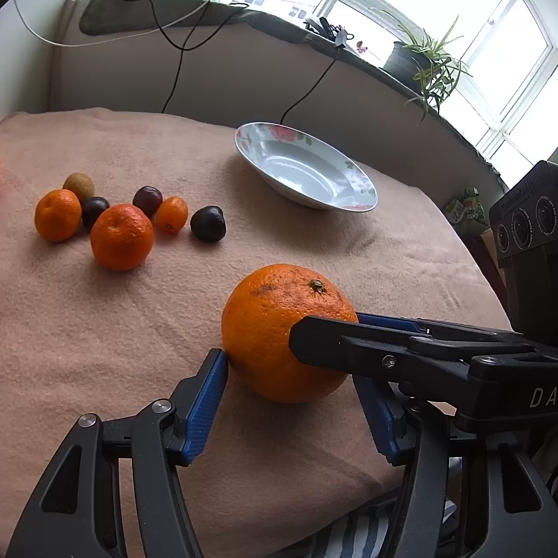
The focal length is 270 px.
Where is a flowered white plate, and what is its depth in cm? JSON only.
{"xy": [301, 166], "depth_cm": 31.8}
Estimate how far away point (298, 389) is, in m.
0.109
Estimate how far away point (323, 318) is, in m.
0.095
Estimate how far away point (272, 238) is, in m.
0.222
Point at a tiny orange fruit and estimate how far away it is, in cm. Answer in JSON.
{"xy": [173, 212], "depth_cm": 17.0}
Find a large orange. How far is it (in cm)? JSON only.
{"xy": [260, 312], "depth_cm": 11.1}
